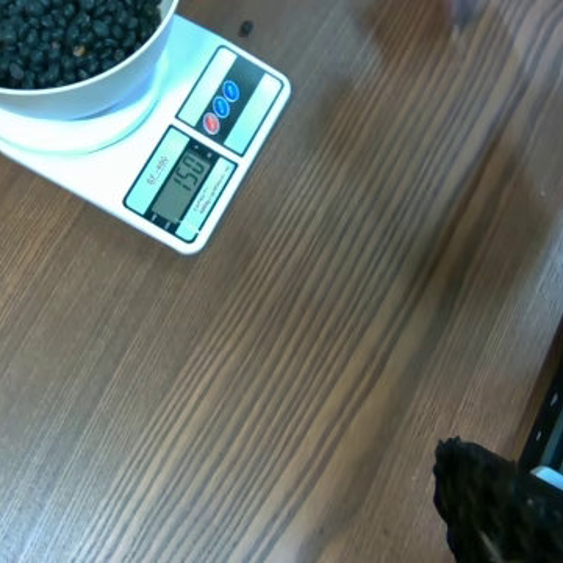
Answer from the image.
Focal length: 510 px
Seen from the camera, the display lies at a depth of 13.8 in.
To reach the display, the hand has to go left.
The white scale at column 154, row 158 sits 11.1 in from the gripper's fingertips.
